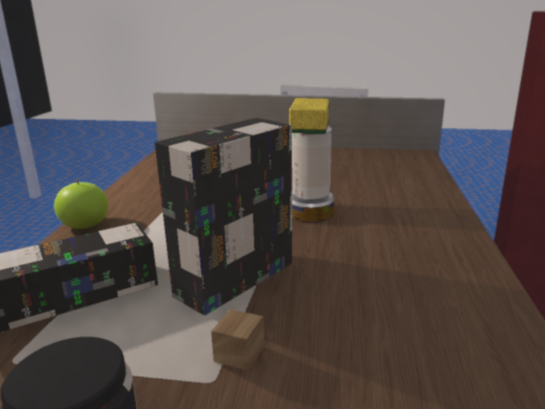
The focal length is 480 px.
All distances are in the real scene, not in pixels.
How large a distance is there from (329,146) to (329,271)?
22.9cm

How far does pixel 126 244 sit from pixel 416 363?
375 millimetres

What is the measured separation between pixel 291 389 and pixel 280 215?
0.784ft

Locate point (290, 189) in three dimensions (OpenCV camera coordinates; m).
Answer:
(0.025, -0.021, 0.651)

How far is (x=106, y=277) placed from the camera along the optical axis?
61.8cm

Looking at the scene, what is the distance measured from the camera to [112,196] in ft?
3.126

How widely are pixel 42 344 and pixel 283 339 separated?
263 mm

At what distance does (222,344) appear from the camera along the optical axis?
19.75 inches

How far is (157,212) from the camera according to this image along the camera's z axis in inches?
34.68

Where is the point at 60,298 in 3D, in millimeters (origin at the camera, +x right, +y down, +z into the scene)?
(-248, 110, 599)

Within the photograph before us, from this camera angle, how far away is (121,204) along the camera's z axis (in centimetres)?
91.7

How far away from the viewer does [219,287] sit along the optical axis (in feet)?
1.959

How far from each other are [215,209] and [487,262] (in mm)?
405

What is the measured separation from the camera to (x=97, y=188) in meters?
0.815

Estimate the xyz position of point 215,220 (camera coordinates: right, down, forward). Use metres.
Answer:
(-0.064, 0.019, 0.563)

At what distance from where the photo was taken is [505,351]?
1.676ft

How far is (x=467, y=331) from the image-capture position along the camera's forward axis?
0.543m
